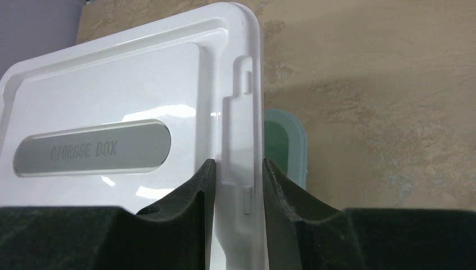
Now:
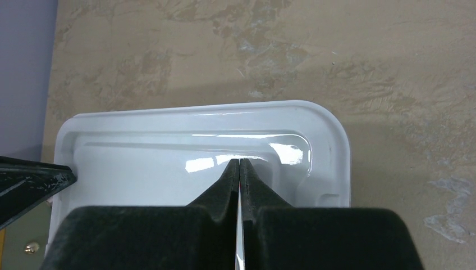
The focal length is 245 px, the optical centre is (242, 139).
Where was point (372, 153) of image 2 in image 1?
[340, 155]
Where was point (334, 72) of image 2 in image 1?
[314, 87]
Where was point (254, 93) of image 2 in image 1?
hidden
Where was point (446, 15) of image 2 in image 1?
[399, 48]
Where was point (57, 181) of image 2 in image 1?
moved
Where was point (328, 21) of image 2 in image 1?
[311, 46]
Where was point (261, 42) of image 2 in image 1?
hidden
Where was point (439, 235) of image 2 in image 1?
hidden
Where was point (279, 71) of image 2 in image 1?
[270, 84]
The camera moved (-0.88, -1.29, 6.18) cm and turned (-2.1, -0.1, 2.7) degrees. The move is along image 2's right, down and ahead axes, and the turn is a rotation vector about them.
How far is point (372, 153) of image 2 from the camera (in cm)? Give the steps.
Same point in image 1: (340, 155)
Lens distortion: small
With the camera's turn undone = (340, 155) rotated by (2.1, 0.1, -2.7) degrees = (341, 141)
Shift in x = 341 - 372 = -31 px
Pixels from centre = 341 - 242 = 99 px
Depth = (focal length · move right - pixels from centre · move ahead) / shift = (245 · (-0.88) - 99 · 6.18) / (-31) = (-215.6 - 611.82) / (-31) = -827.42 / (-31) = 26.7 cm
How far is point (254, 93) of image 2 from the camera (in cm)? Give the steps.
Same point in image 1: hidden, so can't triangulate
Depth ≈ 32.9 cm
